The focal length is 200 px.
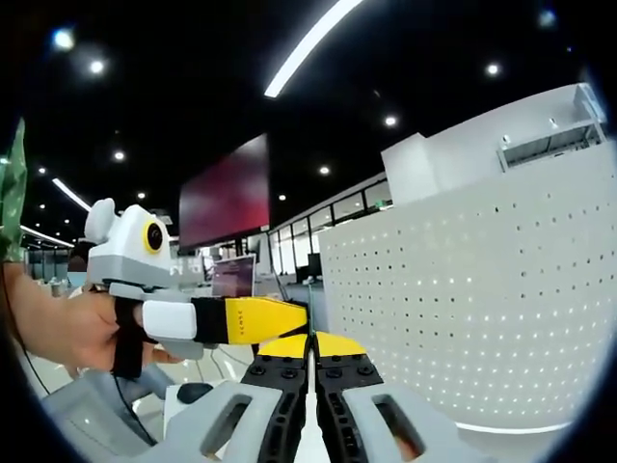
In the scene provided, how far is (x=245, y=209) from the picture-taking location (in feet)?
2.134

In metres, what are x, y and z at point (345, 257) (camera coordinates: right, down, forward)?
(0.066, 0.036, 0.392)

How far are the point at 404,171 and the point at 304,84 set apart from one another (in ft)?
5.704

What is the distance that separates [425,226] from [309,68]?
7.853ft

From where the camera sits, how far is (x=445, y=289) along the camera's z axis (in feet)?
0.722

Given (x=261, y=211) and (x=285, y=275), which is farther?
(x=285, y=275)

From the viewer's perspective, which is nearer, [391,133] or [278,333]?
[278,333]

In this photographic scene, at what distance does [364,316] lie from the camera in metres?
0.348

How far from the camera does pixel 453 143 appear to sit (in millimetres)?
2006

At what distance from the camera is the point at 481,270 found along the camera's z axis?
17.8 cm

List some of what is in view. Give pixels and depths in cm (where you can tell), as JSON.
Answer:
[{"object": "plate", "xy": [482, 309]}, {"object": "large dark screen", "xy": [224, 198], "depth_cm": 70.8}]

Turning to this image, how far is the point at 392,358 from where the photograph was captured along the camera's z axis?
0.942 ft

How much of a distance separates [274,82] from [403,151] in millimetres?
1959

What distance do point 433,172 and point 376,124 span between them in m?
1.258

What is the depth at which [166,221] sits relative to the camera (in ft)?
15.361

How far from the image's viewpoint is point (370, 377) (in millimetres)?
66

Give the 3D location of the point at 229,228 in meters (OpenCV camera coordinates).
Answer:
(-0.289, -0.037, 0.681)

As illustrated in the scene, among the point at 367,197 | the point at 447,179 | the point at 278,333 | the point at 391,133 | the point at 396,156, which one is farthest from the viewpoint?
the point at 367,197
